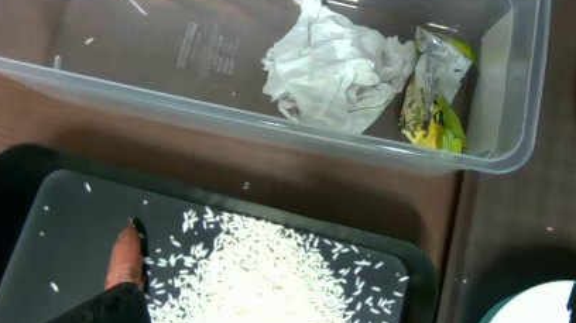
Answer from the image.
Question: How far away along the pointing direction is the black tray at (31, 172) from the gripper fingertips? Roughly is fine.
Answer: Projected onto the approach axis, the distance from the fingertips to the black tray at (31, 172) comes to 18 centimeters.

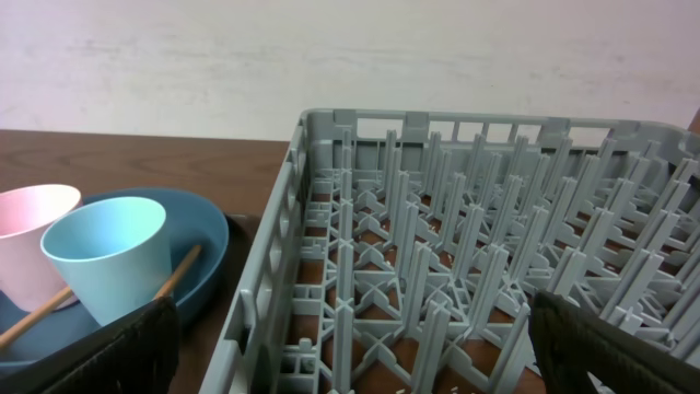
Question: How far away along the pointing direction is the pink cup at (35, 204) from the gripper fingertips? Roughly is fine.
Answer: Projected onto the approach axis, the distance from the fingertips to the pink cup at (35, 204) comes to 19 centimeters.

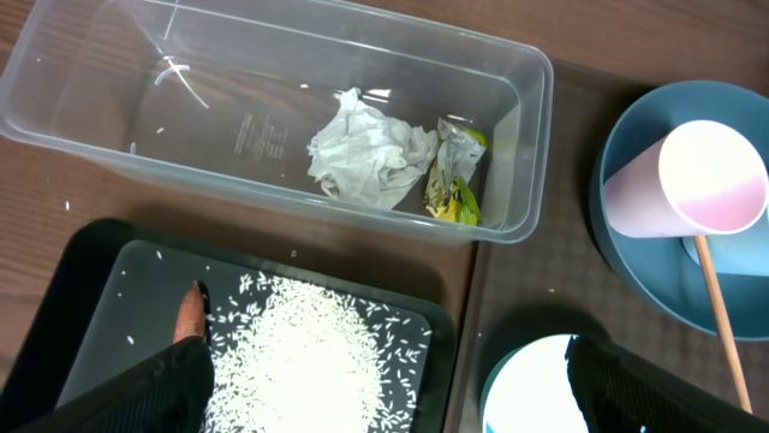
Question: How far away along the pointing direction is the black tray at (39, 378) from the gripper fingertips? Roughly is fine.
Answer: Projected onto the approach axis, the distance from the fingertips to the black tray at (39, 378) comes to 11 centimeters.

